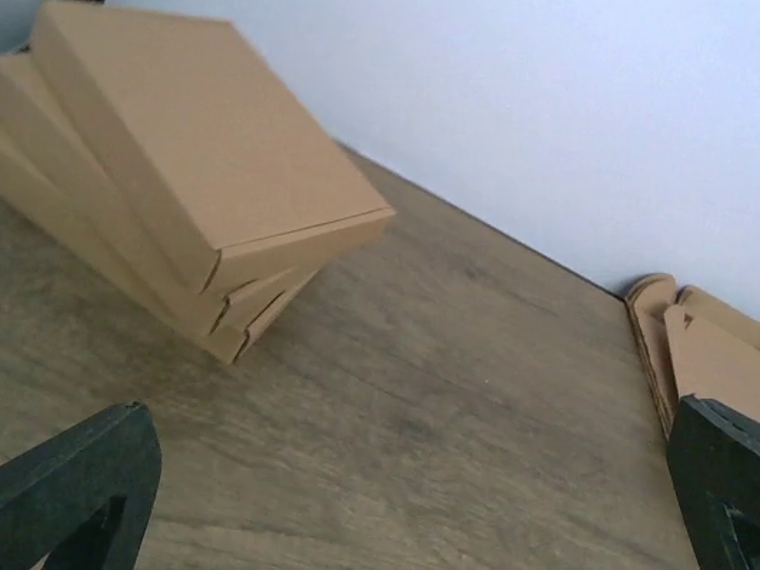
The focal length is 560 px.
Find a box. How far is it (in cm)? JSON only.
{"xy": [247, 195], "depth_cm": 29.4}
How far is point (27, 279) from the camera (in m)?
0.304
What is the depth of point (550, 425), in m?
0.445
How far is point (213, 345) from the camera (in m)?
0.326
